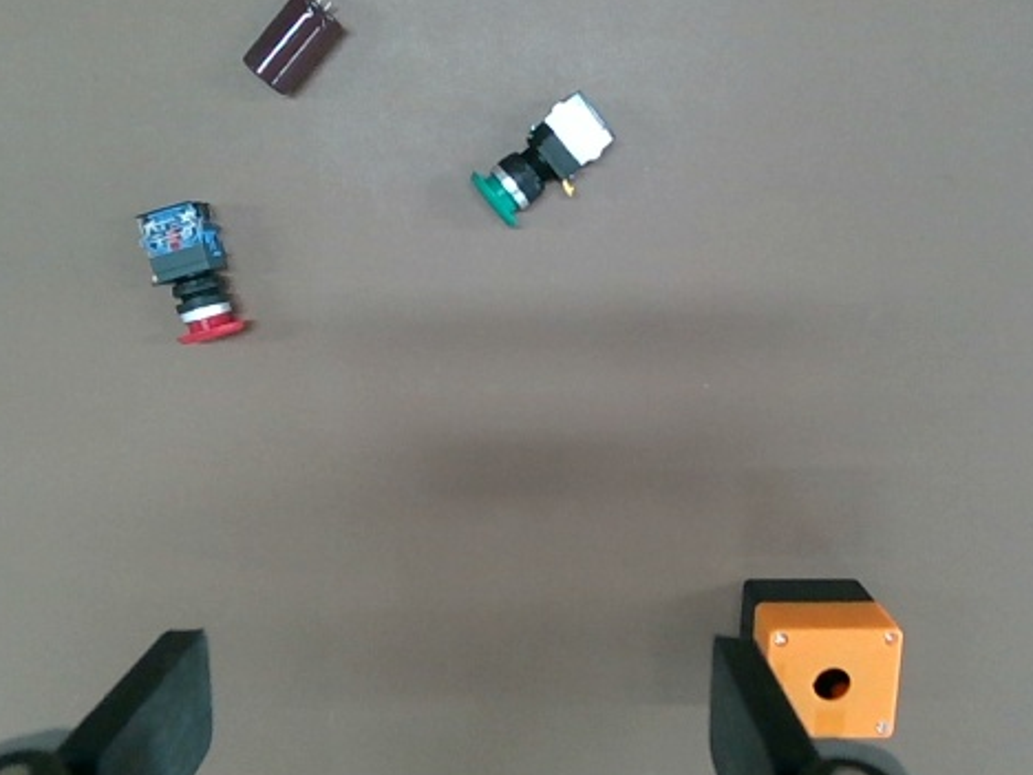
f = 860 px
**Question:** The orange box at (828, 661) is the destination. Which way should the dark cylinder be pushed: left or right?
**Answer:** Right.

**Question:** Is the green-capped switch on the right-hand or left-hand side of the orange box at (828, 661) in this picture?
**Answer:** Left.

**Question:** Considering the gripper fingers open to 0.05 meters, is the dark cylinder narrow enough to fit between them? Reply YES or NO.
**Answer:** YES.

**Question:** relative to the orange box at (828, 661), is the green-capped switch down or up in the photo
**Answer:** Up.

